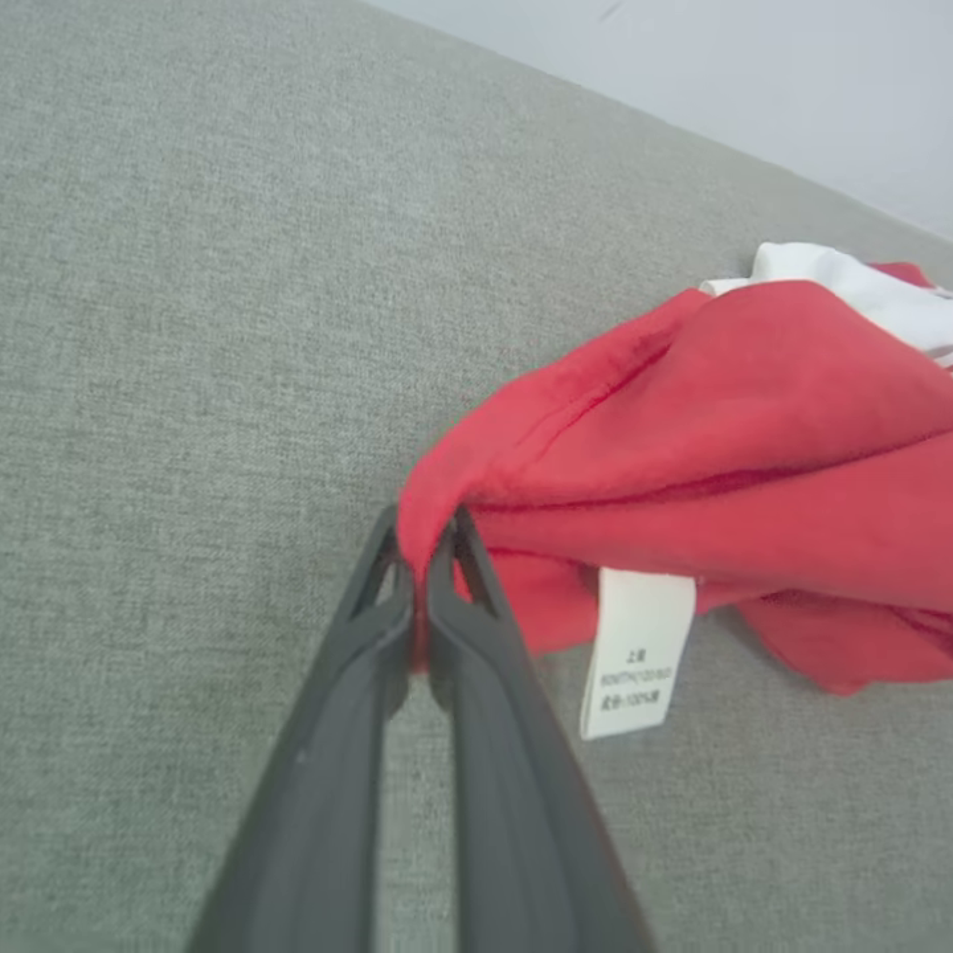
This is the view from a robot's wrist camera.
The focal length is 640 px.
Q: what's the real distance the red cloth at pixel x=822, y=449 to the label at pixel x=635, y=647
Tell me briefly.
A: roughly 74 mm
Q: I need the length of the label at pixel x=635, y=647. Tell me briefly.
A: around 34 mm
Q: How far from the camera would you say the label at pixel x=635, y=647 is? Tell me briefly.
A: Around 133 mm.
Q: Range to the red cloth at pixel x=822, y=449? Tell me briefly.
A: Approximately 157 mm.
